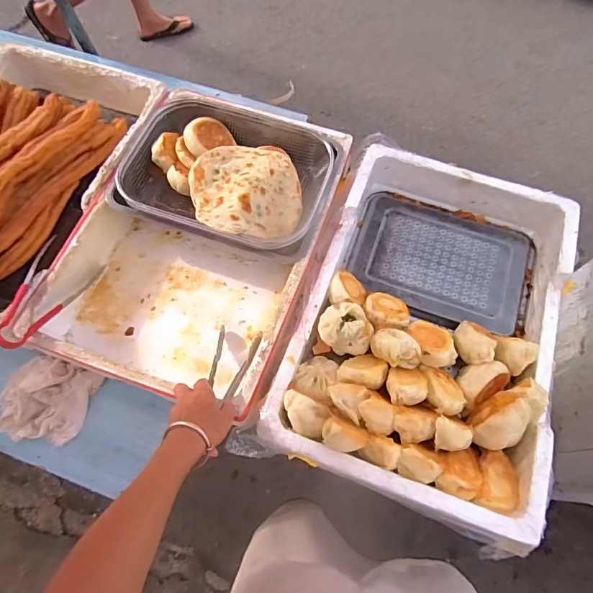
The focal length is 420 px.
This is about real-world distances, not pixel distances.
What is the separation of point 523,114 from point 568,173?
1.164 ft

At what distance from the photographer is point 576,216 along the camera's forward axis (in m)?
0.76

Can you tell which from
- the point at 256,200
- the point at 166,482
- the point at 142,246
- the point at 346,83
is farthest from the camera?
the point at 346,83

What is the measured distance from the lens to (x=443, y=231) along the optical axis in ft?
2.74

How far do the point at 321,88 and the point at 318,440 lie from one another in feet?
6.40

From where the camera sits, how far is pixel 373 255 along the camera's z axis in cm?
81.0

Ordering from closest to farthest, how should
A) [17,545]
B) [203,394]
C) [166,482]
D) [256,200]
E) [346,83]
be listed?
[166,482]
[203,394]
[256,200]
[17,545]
[346,83]

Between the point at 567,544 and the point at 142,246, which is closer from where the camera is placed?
the point at 142,246

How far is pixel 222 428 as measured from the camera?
532 mm

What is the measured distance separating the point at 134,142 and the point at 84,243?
0.749 ft

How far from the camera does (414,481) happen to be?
58.5 cm

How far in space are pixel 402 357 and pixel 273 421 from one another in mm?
222

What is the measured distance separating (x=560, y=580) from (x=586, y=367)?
67.6 cm

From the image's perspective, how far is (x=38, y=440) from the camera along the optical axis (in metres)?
0.72

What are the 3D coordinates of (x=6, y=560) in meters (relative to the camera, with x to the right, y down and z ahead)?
(-0.852, 0.774, 1.233)

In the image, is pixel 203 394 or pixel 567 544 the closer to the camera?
pixel 203 394

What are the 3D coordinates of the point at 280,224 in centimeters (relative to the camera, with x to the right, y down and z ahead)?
(-3.1, -13.7, 80.1)

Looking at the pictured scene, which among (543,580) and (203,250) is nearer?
(203,250)

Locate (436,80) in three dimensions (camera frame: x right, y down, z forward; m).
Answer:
(0.734, -1.134, 2.202)

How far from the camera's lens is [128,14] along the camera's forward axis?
7.178 ft

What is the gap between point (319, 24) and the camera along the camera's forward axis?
2277 mm

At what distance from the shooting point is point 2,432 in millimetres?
715

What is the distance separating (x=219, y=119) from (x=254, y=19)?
1.83 metres
